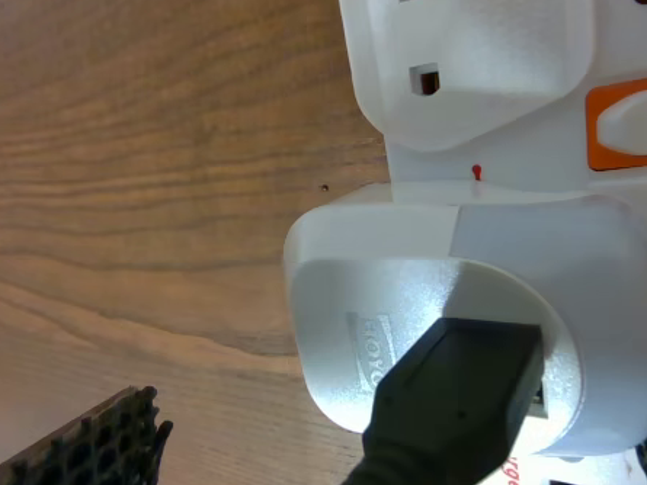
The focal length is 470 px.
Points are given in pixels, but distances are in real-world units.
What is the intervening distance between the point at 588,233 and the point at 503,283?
1.5 cm

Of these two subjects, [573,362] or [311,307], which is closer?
[573,362]

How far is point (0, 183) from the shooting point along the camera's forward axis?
25.6 cm

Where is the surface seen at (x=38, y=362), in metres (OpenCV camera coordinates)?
(-0.171, 0.072, 0.302)

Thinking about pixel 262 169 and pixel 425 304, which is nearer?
pixel 425 304

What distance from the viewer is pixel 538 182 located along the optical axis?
90mm

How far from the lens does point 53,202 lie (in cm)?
23.5

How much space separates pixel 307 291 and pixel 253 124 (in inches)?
3.31

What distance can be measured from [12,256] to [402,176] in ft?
0.829

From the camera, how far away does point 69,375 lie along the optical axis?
0.941 ft

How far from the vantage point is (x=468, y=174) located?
0.097 metres

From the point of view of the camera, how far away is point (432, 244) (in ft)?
0.240

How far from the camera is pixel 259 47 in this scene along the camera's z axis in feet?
0.477

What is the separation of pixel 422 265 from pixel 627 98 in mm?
48

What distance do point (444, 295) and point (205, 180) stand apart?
124mm

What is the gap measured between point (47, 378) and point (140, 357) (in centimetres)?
10.4

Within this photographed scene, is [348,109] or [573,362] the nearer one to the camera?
[573,362]

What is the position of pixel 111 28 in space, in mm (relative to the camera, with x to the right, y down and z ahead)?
(-76, -77, 177)

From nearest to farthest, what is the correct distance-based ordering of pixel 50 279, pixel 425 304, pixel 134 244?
1. pixel 425 304
2. pixel 134 244
3. pixel 50 279

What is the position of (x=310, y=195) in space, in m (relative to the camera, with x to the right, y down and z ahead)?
(-0.004, -0.015, 0.153)

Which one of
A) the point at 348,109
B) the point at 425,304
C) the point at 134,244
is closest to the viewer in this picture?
the point at 425,304

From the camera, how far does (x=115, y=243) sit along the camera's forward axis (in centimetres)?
21.8

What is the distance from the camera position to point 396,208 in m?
0.082
